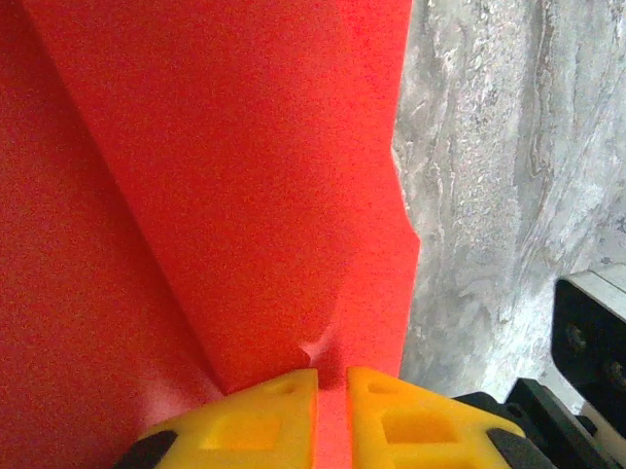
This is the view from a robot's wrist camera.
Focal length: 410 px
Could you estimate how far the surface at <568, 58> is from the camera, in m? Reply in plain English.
Close to 0.178 meters.
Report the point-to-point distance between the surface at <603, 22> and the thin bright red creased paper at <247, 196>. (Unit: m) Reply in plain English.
~0.231 meters
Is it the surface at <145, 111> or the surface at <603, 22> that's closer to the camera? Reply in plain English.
The nearer one is the surface at <145, 111>.
